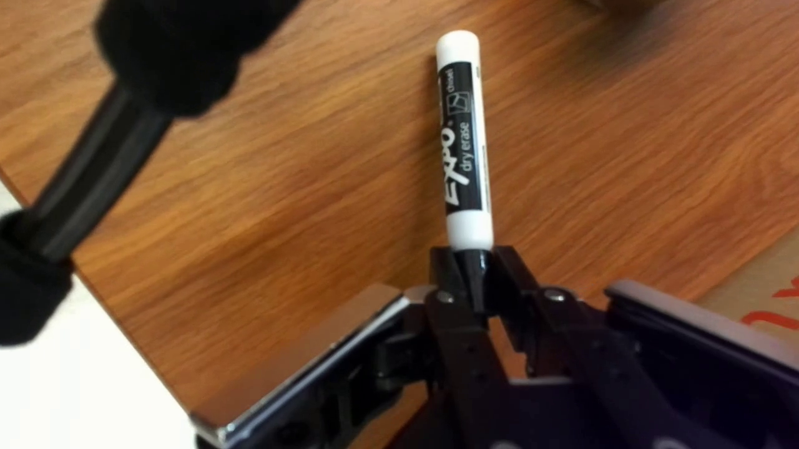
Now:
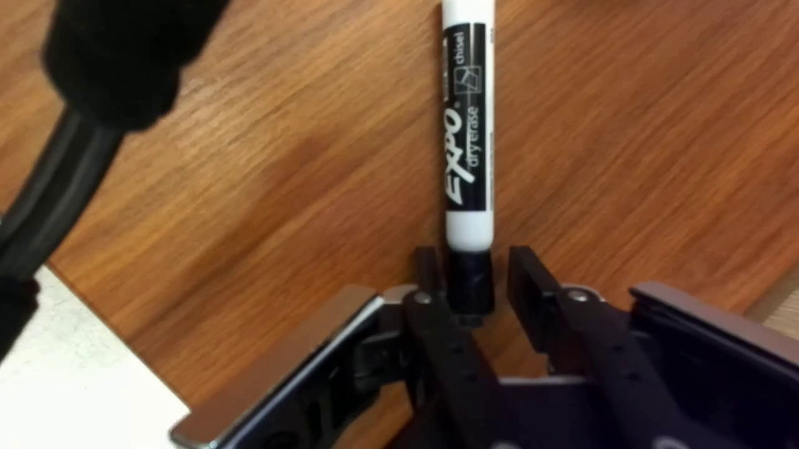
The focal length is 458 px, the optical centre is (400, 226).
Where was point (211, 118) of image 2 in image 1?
[221, 142]
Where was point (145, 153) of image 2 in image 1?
[160, 164]
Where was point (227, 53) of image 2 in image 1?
[243, 90]
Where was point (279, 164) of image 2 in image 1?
[273, 188]
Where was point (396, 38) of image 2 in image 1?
[385, 99]
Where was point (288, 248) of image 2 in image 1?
[270, 259]
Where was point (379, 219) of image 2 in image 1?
[349, 245]
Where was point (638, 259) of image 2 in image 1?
hidden
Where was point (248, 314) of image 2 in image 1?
[227, 310]
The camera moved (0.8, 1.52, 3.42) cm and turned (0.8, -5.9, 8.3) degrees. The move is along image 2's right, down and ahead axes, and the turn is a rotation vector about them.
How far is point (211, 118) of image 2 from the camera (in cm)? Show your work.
Same point in image 1: (221, 142)
Lens distortion: small
Without the rotation = (221, 142) rotated by (-0.8, 5.9, -8.3) degrees = (264, 174)
Shift in y = 174 − 118 = 56 px
Pixels from centre = 174 − 226 = -52 px
Depth = (focal length × move down − pixels from centre × move ahead) ÷ shift = (458 × 1.52 − (-52) × 3.42) ÷ 56 = (696.16 − (-177.84)) ÷ 56 = 874 ÷ 56 = 15.6 cm
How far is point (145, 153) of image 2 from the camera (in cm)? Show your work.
Same point in image 1: (160, 164)
Lens distortion: small
Without the rotation = (160, 164) rotated by (-0.8, 5.9, -8.3) degrees = (212, 204)
Shift in x = 212 − 145 = 67 px
Pixels from centre = 212 − 400 = -188 px
Depth = (focal length × move right − pixels from centre × move ahead) ÷ shift = (458 × 0.8 − (-188) × 3.42) ÷ 67 = (366.4 − (-642.96)) ÷ 67 = 1009.36 ÷ 67 = 15.1 cm
